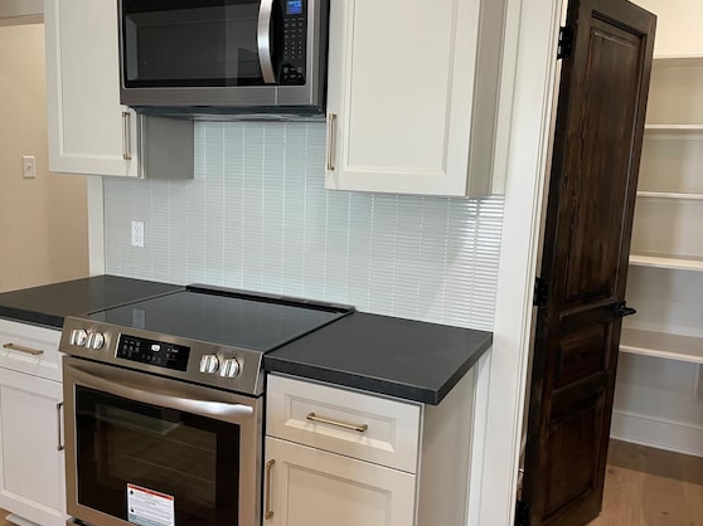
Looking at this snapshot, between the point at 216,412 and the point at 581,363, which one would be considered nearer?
the point at 216,412

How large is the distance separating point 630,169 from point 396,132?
110 centimetres

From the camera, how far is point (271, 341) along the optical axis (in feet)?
5.81

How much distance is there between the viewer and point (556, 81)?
213 cm

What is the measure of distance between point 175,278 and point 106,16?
106cm

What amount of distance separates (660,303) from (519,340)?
153 centimetres

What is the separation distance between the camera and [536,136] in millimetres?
1882

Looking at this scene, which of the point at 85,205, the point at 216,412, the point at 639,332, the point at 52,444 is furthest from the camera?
the point at 85,205

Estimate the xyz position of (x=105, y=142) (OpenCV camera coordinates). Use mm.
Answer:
(-918, -449, 2215)

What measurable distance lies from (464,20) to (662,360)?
2.35m

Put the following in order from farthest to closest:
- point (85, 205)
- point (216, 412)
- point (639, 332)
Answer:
point (85, 205) > point (639, 332) > point (216, 412)

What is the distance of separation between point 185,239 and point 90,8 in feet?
3.08

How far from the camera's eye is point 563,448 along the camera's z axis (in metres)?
2.30

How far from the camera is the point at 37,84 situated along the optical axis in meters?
3.30

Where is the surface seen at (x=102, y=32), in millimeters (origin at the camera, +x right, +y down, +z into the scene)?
(-892, -829, 2126)

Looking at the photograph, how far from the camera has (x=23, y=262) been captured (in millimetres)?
3359

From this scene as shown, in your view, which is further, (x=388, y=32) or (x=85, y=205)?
(x=85, y=205)

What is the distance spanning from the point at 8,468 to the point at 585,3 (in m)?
2.63

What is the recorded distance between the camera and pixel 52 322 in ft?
6.57

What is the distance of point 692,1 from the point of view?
286 centimetres

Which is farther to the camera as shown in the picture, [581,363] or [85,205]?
[85,205]

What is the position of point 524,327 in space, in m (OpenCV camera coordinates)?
(0.57, 0.22, 1.99)

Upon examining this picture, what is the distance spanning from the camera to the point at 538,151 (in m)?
1.88
